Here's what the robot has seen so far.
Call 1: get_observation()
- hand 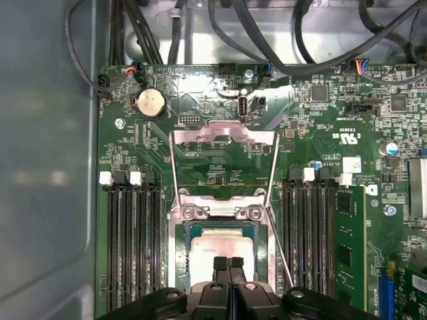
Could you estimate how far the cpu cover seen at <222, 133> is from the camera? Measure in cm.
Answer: 18.9 centimetres
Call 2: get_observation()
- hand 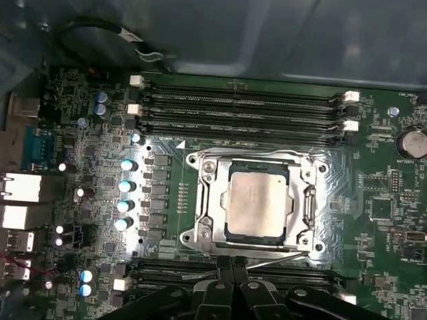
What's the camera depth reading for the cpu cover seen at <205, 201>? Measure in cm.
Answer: 18.7 centimetres
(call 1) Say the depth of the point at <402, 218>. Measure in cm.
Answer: 19.0 centimetres
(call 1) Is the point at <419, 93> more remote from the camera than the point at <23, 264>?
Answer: Yes
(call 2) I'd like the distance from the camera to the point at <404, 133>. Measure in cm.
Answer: 19.3 centimetres
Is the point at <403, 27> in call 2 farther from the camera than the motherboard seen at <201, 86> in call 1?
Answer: No
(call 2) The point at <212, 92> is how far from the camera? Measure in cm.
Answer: 19.7 centimetres
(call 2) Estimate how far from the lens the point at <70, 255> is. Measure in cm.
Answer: 18.7 centimetres
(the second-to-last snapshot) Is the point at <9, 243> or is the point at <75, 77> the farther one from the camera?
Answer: The point at <75, 77>
